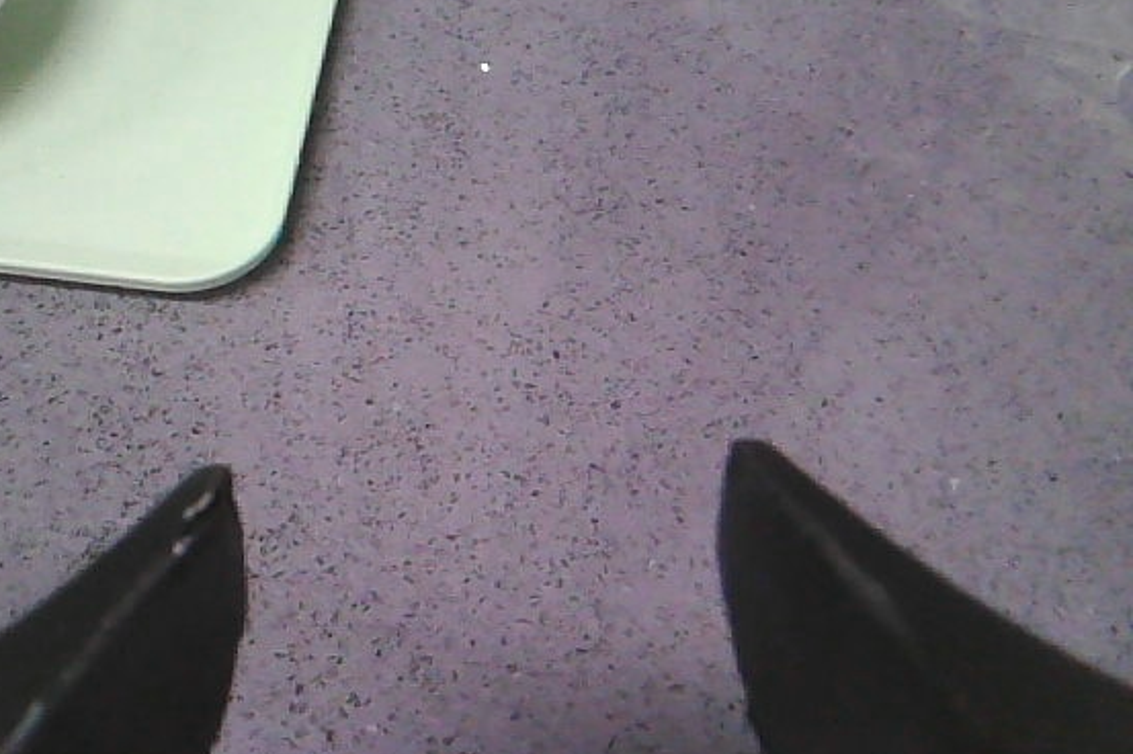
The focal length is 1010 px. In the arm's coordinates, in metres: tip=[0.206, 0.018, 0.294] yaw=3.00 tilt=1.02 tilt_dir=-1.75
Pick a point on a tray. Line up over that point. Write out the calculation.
Tray: pixel (115, 138)
Going straight down, the gripper lands: below the image
Offset right in the image ≈ -0.131 m
Offset up in the image ≈ 0.227 m
Image right, in the arm's axes = (cos(yaw), sin(yaw)) = (cos(3.00), sin(3.00)) = (-0.990, 0.141)
Image up, in the arm's axes = (-sin(yaw), cos(yaw)) = (-0.141, -0.990)
Move = offset right * image right + offset up * image up = -0.131 * (-0.990, 0.141) + 0.227 * (-0.141, -0.990) = (0.098, -0.243) m
New position = tip + move = (0.206, 0.018) + (0.098, -0.243) = (0.304, -0.225) m
Distance to move = sqrt(0.098^2 + (-0.243)^2) = 0.262 m
Lined up already (within 0.02 m)? 0.262 >= 0.02, so no
